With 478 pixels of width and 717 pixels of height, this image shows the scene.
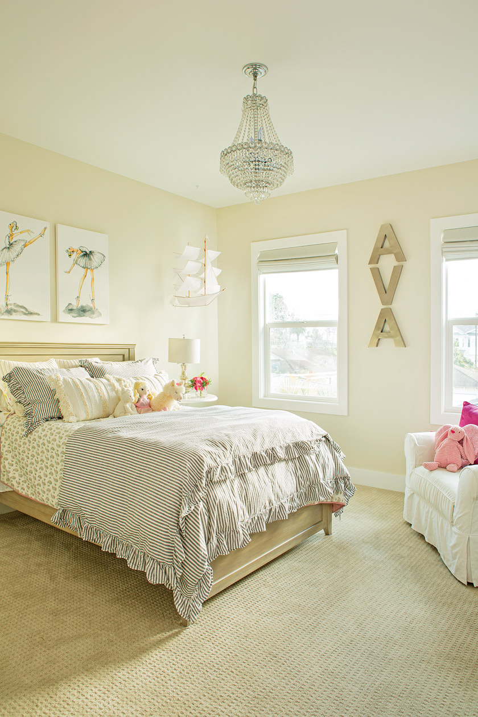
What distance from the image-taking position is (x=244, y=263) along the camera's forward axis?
495 cm

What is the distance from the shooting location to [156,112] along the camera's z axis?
303 cm

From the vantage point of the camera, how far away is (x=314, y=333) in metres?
4.60

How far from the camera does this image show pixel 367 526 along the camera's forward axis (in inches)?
127

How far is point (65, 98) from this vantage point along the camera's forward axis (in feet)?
9.39

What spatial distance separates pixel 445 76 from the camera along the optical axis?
2.60m

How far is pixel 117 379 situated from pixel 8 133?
1.89 m

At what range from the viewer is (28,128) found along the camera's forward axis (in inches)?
128

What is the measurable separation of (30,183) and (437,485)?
3.46m

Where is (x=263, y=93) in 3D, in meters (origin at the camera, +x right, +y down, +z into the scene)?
(0.14, -1.57, 2.80)

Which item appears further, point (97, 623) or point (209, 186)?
point (209, 186)

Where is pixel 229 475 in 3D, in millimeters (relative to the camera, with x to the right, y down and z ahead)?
(-44, 552, 2227)

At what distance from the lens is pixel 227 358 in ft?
16.9

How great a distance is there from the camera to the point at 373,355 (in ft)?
13.7

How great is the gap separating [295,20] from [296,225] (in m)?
2.44

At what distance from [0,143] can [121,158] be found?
868mm

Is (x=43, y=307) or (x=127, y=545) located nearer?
(x=127, y=545)

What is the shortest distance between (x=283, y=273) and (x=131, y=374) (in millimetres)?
2007

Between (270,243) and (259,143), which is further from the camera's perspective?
(270,243)

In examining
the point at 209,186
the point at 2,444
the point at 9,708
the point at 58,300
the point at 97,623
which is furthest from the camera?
the point at 209,186

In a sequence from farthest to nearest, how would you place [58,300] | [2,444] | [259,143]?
[58,300]
[2,444]
[259,143]

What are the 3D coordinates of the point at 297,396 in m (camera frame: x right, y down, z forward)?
(0.58, 0.38, 4.70)

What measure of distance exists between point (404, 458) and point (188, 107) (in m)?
3.17
